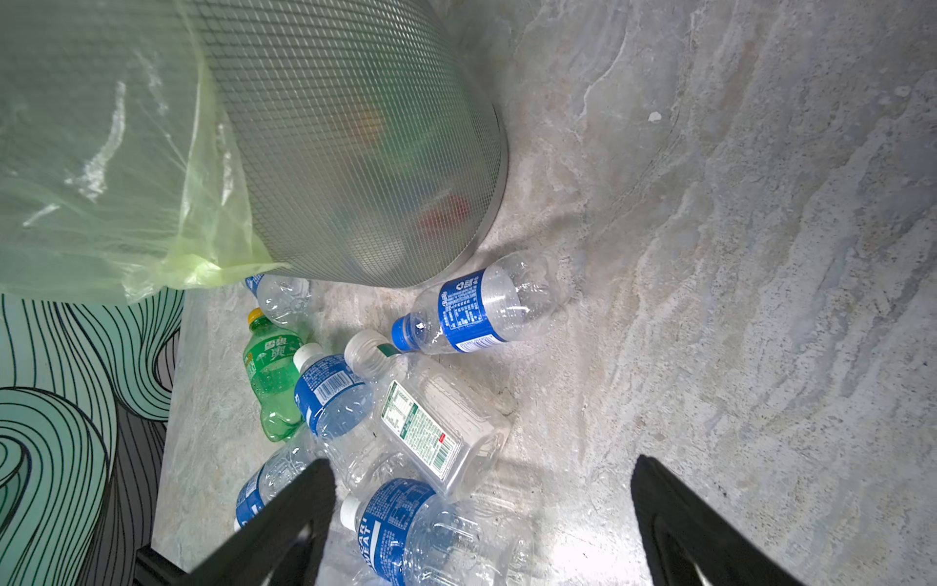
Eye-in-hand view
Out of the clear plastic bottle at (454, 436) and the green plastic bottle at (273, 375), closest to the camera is the clear plastic bottle.
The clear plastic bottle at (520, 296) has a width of 52 millimeters.
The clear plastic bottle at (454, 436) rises 60 millimeters from the floor.
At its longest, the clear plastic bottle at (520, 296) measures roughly 148 millimeters.
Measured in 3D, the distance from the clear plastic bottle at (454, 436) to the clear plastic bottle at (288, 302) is 258 millimeters.
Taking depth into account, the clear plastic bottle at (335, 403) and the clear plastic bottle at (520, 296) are 194 millimeters apart.
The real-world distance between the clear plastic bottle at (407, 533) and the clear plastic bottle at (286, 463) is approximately 152 millimeters.
